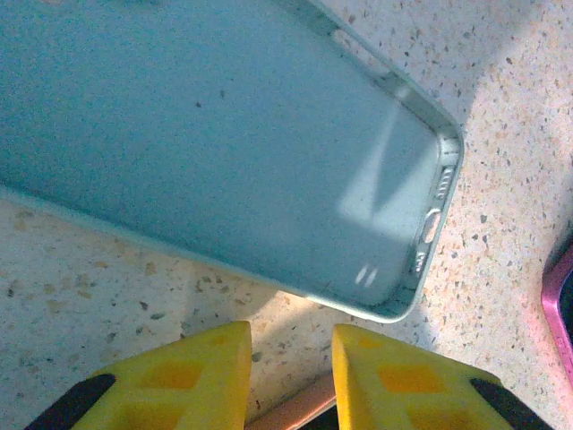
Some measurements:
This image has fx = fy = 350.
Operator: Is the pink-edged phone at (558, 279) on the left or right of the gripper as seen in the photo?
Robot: Right.
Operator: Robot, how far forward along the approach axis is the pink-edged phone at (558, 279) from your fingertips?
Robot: 2.6 in.
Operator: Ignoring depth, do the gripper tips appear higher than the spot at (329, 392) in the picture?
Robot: Yes.
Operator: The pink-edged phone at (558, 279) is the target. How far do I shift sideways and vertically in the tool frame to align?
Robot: 5.0 in to the right and 1.1 in down.
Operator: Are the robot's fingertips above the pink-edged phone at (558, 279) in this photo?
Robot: No.
